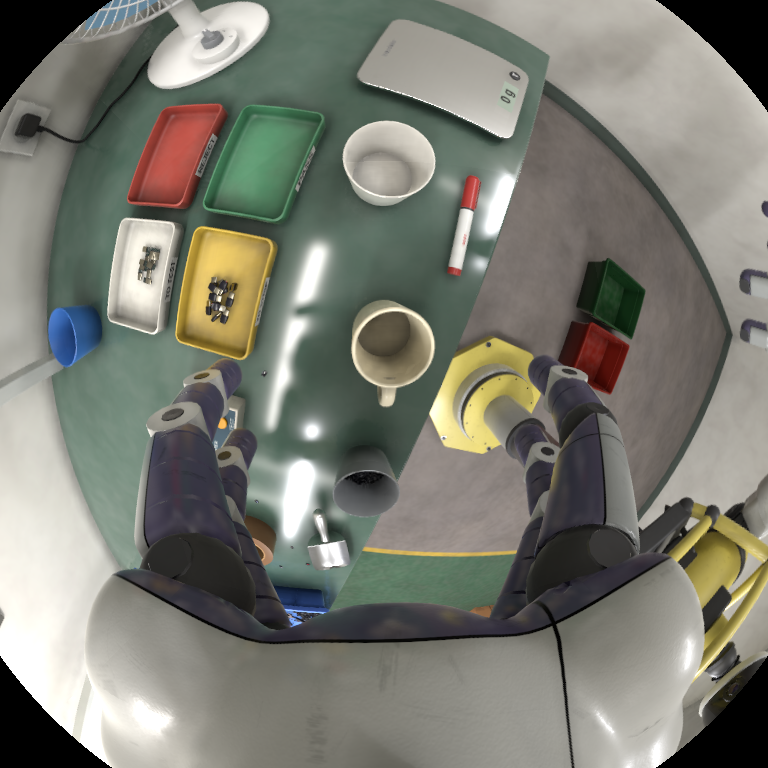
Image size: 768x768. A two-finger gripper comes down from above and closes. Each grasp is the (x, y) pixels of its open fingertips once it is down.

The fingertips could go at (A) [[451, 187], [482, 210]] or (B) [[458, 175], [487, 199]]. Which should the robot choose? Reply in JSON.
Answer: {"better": "A", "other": "off_balance"}

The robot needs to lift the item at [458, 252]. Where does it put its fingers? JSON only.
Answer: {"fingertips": [[448, 220], [475, 229]]}

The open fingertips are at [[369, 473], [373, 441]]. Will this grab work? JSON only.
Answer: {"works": true}

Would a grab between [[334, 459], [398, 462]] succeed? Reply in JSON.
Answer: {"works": true}

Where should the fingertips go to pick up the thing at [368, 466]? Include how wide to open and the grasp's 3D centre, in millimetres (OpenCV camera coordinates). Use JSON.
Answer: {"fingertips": [[331, 463], [396, 459]], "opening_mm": 90, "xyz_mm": [-28, 107, 379]}

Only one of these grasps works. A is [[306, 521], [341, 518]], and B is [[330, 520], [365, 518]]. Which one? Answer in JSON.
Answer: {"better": "A", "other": "misses"}

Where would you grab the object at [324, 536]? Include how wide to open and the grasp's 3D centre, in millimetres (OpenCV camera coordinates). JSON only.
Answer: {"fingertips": [[304, 519], [340, 523]], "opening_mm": 66, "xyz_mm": [-110, 246, 460]}

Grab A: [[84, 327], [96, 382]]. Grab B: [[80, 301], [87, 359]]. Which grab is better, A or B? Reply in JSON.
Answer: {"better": "B", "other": "finger_hits_object"}

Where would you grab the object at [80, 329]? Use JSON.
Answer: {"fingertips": [[79, 301], [89, 358]]}

